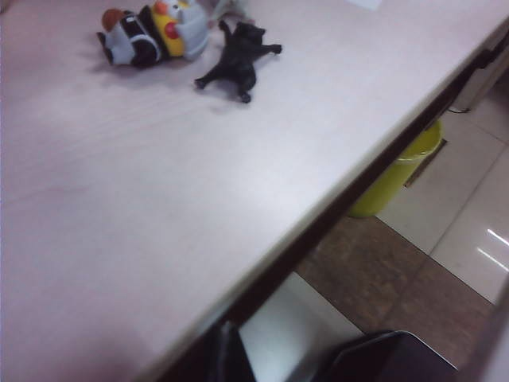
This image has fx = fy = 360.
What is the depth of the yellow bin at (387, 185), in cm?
95.8
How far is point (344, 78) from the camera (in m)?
0.23
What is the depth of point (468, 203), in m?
1.11
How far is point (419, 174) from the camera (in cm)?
115.8
